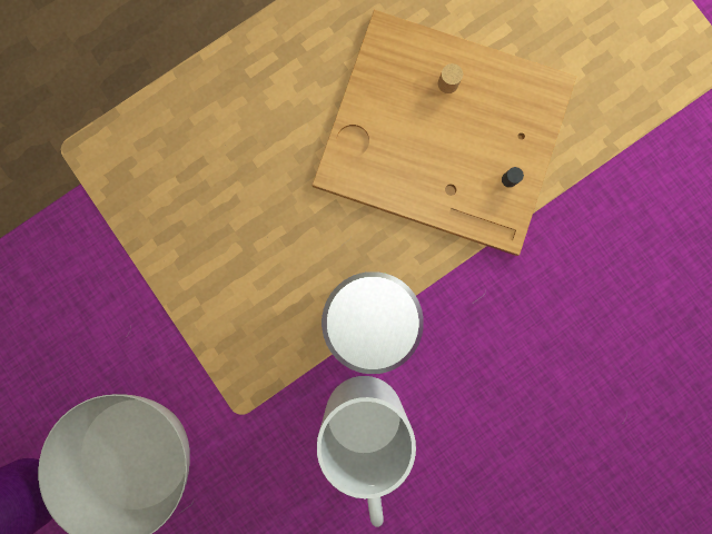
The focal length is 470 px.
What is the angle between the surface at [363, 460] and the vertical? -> 0°.
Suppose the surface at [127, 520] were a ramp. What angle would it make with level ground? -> 70°.
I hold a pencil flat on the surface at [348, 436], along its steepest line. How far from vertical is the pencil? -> 90°.
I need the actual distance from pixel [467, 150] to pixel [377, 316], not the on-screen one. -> 8 in.
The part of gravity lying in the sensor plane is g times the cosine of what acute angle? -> 86°.
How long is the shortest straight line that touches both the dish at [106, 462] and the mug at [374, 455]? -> 5 in.
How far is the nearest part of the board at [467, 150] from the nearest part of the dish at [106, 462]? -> 9 in.
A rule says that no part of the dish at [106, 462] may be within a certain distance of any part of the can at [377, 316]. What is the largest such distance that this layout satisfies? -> 6 in.
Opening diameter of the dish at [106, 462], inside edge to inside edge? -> 5 in.
